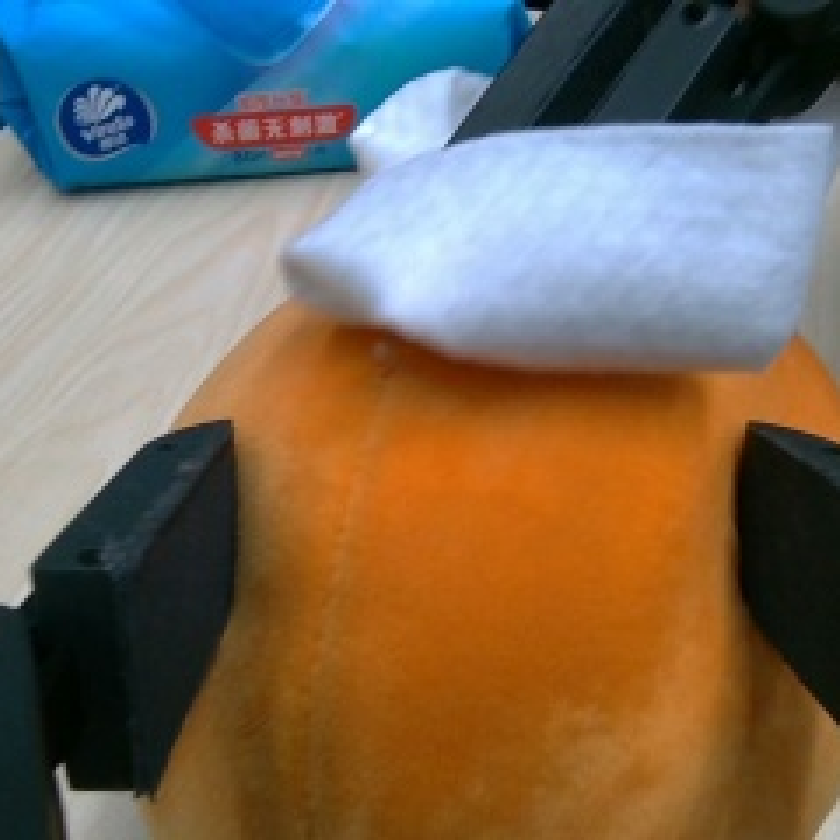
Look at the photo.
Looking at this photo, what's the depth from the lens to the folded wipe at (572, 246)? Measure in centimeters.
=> 7.7 centimeters
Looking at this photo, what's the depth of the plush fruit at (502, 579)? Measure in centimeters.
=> 7.4 centimeters
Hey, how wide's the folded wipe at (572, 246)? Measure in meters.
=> 0.026 meters
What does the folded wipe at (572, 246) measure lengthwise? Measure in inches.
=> 2.2 inches
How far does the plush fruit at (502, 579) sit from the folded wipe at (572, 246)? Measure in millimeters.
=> 34 millimeters
